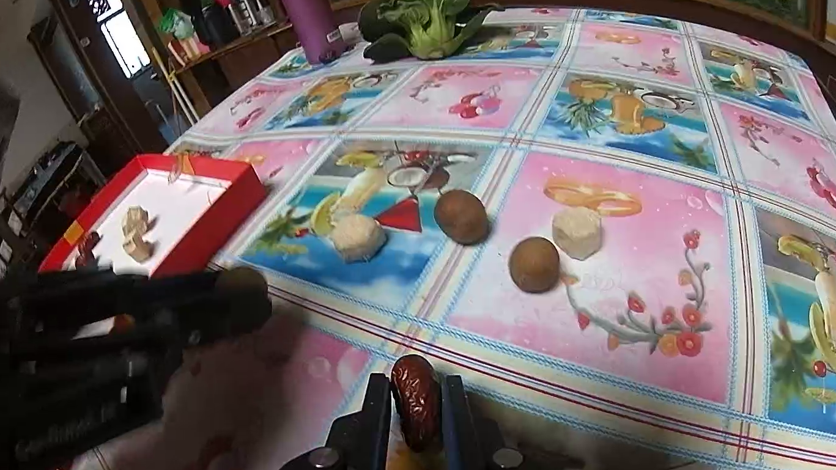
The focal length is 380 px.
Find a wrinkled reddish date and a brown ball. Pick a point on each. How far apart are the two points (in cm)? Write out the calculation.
Wrinkled reddish date: pixel (414, 378), depth ≈ 11.3 cm
Brown ball: pixel (533, 262), depth ≈ 13.8 cm
Gap in the image plane ≈ 5.9 cm
Depth gap = 13.8 - 11.3 = 2.5 cm
Distance = √(gap in the image plane² + depth gap²) = √(5.9² + 2.5²) = 6.4 cm
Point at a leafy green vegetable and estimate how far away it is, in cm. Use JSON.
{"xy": [427, 19], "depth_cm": 30.8}
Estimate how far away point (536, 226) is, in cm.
17.1
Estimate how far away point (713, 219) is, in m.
0.146
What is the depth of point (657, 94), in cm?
22.7
